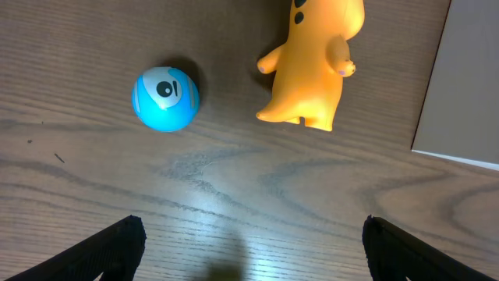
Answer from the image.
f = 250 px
To put a marker next to the blue ball seen at x=165, y=94 on the side nearest the yellow toy seen at x=310, y=62, should it go on the left or right of the blue ball seen at x=165, y=94 in the photo?
(1) left
(2) right
(2)

If the yellow toy seen at x=310, y=62 were slid straight toward the blue ball seen at x=165, y=94, would it move right or left across the image?
(1) left
(2) right
(1)

